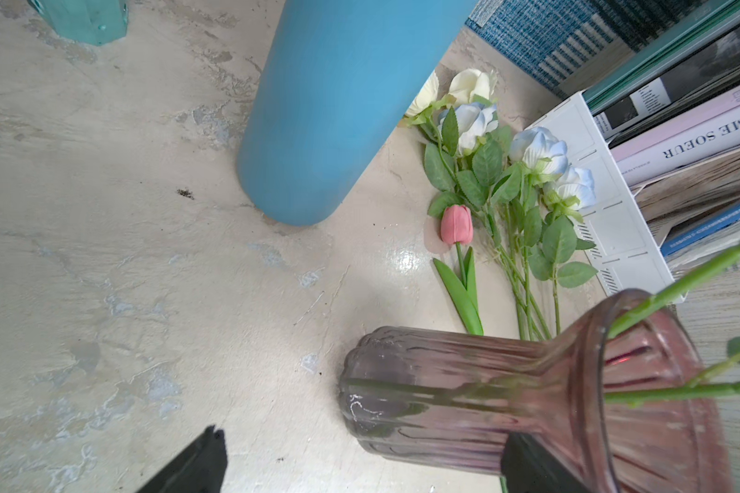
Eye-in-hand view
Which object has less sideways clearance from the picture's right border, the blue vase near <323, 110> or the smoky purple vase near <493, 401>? the smoky purple vase
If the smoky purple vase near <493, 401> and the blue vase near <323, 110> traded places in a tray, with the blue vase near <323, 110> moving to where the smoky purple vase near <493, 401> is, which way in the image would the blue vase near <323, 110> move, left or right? right
